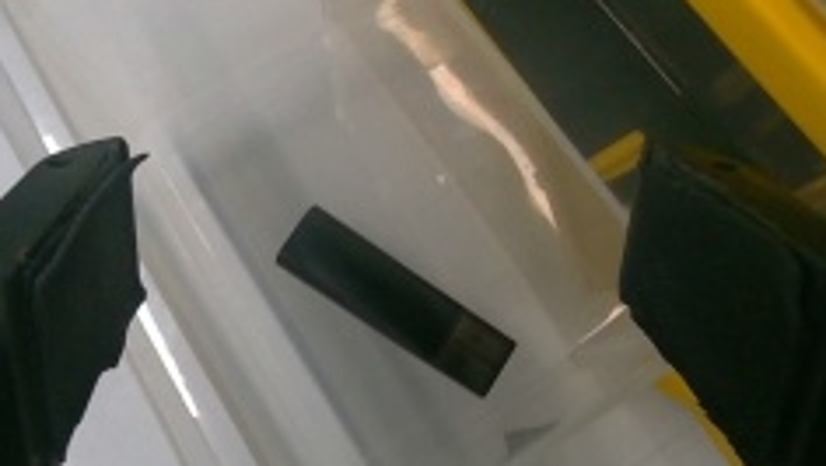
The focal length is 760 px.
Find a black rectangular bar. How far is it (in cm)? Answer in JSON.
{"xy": [330, 257], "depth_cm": 19.0}
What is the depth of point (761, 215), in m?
0.077
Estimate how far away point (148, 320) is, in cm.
11.8
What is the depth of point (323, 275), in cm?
18.9
